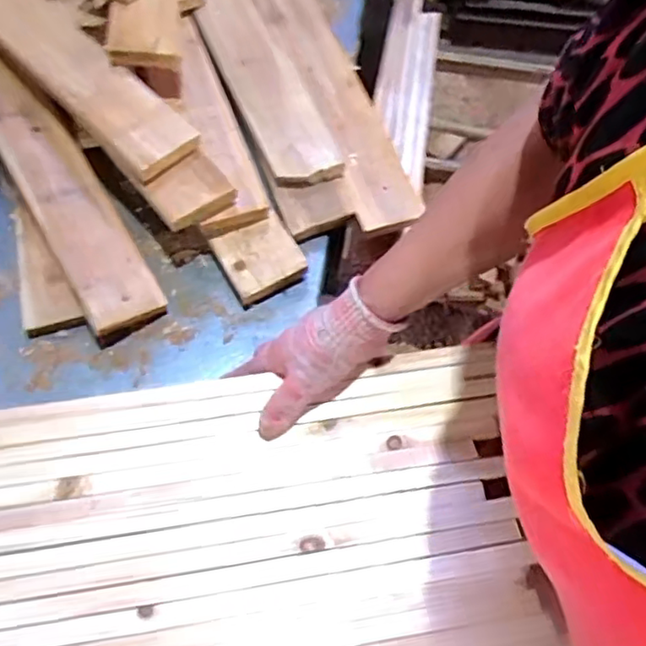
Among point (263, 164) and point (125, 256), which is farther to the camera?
point (263, 164)

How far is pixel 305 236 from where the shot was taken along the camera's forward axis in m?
0.68

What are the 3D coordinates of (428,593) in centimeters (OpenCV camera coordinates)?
(7.9, 20.4, 46.7)

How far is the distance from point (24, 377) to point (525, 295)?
0.51 m

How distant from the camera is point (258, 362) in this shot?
1.795 ft

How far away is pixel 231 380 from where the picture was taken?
20.65 inches

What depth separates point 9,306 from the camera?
653 mm

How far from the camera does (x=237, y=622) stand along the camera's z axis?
44.9 cm

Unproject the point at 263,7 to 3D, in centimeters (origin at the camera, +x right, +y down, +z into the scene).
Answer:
(-8.5, -44.5, 85.2)

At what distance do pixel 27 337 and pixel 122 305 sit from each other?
0.11m

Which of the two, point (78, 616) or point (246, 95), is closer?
point (78, 616)

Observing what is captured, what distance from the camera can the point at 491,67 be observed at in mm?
1205

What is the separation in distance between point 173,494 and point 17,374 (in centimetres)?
24.1

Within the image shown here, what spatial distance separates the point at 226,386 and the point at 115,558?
161 mm

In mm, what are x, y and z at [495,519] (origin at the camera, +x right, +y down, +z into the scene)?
(135, 155, 492)

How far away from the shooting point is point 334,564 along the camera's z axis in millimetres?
469

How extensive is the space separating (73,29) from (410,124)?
0.52 metres

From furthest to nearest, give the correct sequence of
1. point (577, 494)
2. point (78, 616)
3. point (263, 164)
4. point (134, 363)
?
point (263, 164)
point (134, 363)
point (78, 616)
point (577, 494)

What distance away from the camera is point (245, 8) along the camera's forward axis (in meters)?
0.85

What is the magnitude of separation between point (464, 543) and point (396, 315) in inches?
7.30

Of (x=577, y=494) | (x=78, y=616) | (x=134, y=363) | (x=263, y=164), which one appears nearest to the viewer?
(x=577, y=494)

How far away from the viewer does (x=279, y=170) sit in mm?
696

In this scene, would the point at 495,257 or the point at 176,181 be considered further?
the point at 176,181
